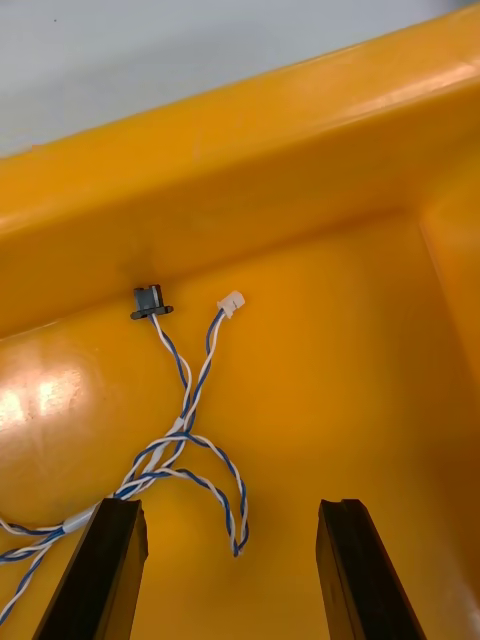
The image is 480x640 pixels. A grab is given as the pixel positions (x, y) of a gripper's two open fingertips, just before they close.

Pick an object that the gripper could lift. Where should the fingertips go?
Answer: [[173, 520], [208, 431]]

